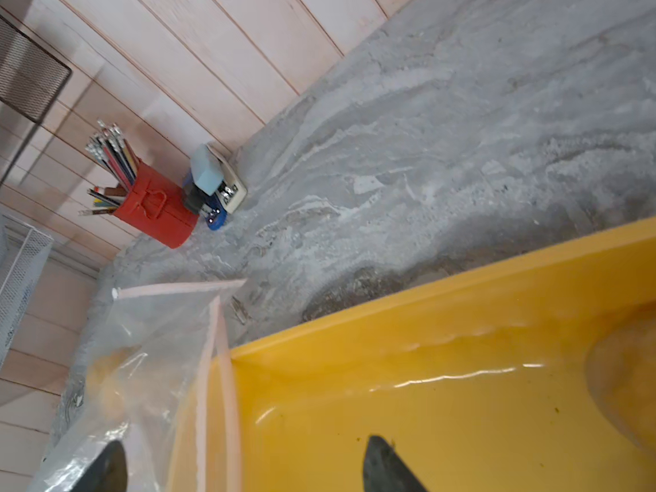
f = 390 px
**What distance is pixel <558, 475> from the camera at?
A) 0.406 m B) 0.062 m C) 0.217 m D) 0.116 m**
C

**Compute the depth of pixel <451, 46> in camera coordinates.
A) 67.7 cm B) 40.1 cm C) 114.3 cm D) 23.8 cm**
B

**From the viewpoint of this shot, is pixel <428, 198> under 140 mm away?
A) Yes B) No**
B

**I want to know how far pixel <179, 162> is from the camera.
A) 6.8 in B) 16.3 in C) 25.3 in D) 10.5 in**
C

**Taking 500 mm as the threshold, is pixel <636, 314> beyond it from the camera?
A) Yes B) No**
B

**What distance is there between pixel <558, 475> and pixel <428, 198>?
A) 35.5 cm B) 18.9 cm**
B

